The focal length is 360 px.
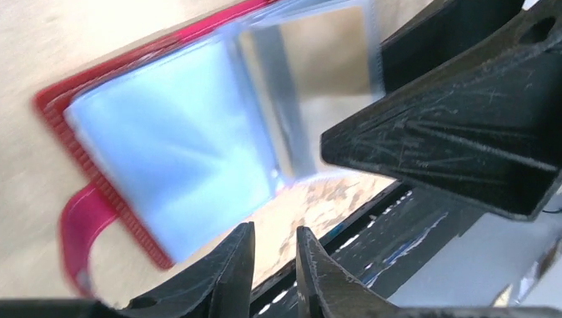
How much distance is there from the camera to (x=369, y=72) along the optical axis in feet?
0.537

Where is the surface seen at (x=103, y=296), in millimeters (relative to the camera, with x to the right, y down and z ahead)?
(-87, 68, 175)

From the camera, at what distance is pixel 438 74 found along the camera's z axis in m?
0.121

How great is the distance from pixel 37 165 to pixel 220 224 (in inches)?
3.41

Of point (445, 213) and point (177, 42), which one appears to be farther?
point (445, 213)

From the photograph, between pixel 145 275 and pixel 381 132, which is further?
pixel 145 275

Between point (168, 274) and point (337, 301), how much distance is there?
0.143 metres

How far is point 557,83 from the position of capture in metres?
0.109

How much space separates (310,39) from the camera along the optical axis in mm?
164

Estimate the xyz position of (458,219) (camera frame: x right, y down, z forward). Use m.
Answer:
(0.191, 0.065, 0.375)

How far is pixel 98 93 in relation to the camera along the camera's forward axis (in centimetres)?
13.7

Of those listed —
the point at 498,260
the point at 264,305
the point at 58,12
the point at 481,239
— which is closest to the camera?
the point at 58,12

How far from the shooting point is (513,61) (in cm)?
10.5

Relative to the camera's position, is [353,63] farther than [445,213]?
No

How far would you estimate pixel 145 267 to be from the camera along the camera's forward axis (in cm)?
18.2

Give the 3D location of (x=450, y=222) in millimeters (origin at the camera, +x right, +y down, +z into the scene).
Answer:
(178, 66, 365)

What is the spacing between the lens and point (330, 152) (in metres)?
0.143

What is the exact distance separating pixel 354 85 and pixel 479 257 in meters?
0.414

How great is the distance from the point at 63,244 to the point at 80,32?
0.279 feet

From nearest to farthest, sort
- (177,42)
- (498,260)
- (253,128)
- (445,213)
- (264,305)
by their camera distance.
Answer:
(177,42), (253,128), (264,305), (445,213), (498,260)

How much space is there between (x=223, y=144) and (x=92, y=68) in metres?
0.064

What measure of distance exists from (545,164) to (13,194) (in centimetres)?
19.2

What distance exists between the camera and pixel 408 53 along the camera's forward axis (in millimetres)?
158
